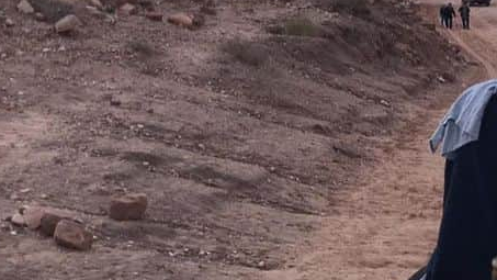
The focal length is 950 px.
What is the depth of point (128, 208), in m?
6.535
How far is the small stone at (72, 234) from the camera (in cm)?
578.5
